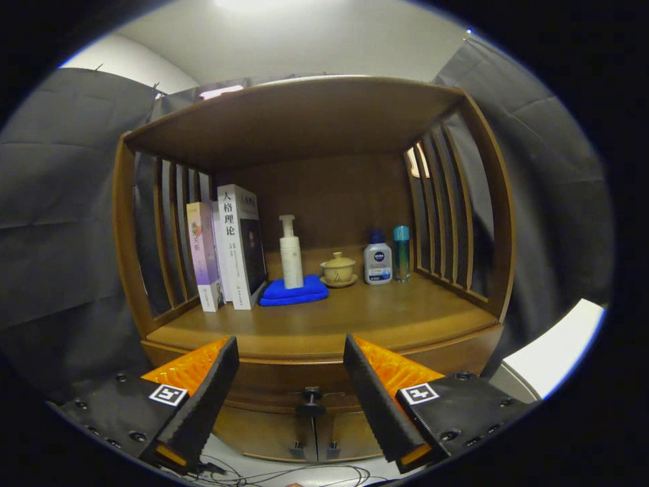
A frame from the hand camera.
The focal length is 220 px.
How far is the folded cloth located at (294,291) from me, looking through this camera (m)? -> 0.416
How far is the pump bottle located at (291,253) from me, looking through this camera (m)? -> 0.463
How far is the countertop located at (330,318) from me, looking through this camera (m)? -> 0.335
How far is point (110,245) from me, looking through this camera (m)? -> 0.585
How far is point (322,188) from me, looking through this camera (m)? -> 0.549
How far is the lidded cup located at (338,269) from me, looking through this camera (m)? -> 0.472
